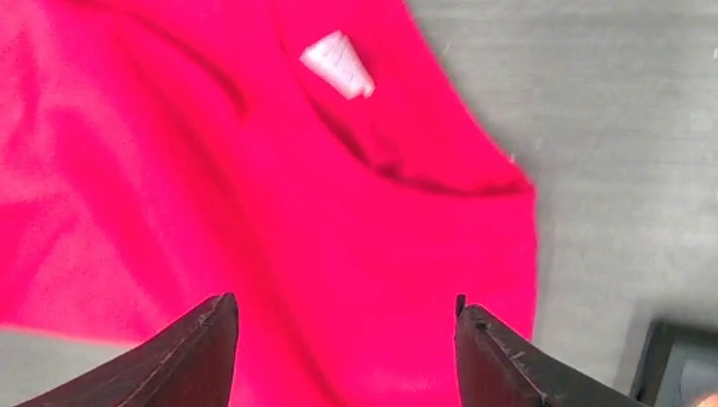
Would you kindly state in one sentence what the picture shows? The picture shows a vivid pinkish-red cloth lying on a grey surface, seen from above between two dark gripper fingers.
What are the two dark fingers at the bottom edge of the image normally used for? Grasping and holding objects.
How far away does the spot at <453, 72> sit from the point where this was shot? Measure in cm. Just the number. 25.8
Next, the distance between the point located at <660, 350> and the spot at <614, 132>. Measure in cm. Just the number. 9.0
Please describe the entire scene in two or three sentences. A bright pinkish-red piece of fabric with soft folds and a small white tag lies on a grey surface. Two dark gripper fingers reach in from the bottom edge, and part of a dark-edged object is visible in the lower right corner. The image is somewhat blurry.
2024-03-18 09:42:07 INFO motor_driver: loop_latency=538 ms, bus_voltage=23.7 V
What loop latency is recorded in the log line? The recorded loop latency is 538 ms.
